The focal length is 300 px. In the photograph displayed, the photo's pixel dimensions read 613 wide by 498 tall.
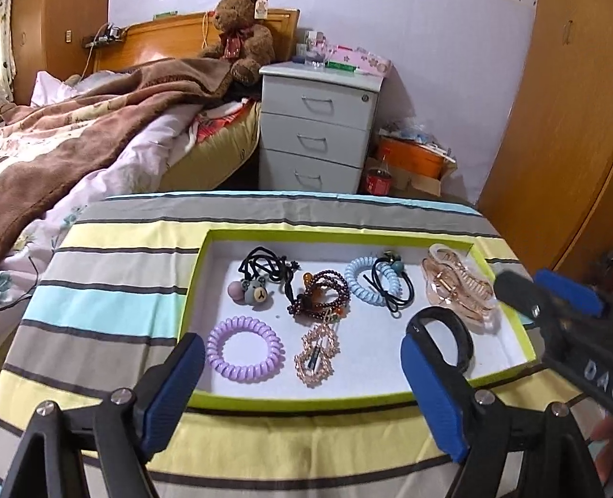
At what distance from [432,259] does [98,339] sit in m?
0.305

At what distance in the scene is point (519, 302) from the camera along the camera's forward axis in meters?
0.125

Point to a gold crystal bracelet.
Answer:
(318, 356)

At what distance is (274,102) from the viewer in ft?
3.011

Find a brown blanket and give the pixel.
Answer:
[42,167]

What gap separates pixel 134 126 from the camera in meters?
0.603

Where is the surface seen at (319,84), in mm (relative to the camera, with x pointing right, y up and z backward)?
(45, 530, -845)

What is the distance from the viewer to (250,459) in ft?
0.479

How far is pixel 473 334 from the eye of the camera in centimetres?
23.5

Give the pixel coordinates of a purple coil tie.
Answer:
(244, 349)

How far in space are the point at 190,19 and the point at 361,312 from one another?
1.683 m

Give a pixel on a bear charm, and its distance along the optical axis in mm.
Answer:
(253,291), 225 mm

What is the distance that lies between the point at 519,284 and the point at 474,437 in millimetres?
105

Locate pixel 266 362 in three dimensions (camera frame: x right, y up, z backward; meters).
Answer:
(-0.027, -0.078, -0.191)

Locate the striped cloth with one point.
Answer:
[114, 310]

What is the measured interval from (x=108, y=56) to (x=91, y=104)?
97.5cm

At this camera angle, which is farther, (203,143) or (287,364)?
(203,143)

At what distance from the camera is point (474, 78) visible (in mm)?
1021

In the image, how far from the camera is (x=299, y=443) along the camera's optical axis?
0.158m

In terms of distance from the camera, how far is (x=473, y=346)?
204mm

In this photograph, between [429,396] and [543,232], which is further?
[543,232]

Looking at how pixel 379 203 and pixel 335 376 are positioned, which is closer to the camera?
pixel 335 376

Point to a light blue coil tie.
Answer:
[371, 284]
